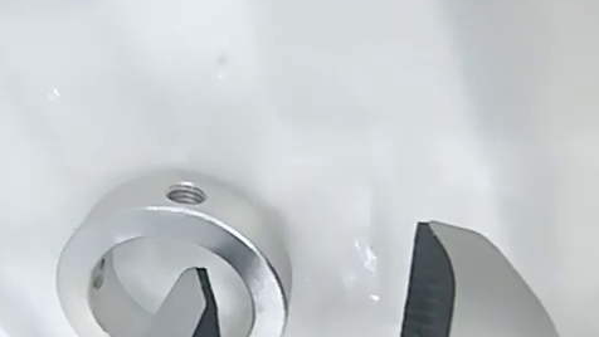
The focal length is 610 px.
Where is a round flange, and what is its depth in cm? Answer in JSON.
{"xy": [186, 211], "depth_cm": 13.9}
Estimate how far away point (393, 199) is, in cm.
14.2
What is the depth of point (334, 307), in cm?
16.1
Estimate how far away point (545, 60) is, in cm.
12.2
